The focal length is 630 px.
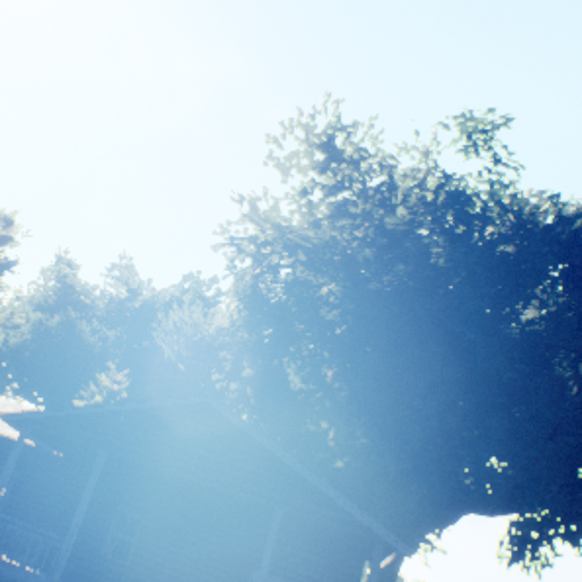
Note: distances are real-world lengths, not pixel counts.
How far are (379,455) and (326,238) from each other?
10.8 meters

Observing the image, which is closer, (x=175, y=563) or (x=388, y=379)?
(x=175, y=563)

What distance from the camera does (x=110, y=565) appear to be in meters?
20.2

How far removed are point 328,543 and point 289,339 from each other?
45.9 feet

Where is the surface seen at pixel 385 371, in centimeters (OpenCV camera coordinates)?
(414, 384, 3194)

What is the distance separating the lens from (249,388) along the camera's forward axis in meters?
28.5

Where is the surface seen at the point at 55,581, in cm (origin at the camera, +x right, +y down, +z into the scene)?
(-605, 743, 1529)

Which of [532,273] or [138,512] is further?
[532,273]

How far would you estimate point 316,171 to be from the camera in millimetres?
35324

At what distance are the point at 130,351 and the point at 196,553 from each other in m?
48.0

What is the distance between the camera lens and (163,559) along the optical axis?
20342 millimetres

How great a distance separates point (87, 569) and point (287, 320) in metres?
15.0

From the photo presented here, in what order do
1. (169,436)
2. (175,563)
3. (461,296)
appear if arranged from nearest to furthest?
(169,436) → (175,563) → (461,296)

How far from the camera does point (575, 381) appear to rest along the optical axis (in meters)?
36.6

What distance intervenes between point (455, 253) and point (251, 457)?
66.9ft

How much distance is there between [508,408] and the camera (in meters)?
33.3

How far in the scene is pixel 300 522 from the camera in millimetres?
17296

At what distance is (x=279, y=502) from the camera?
16.5 metres

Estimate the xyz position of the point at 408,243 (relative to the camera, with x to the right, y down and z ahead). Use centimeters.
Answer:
(635, -277, 3864)

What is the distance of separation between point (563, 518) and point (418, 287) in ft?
57.1

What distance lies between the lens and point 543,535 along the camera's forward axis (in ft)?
148

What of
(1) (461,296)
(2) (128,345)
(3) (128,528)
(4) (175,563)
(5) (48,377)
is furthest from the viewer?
(2) (128,345)

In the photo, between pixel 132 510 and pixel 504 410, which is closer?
pixel 132 510
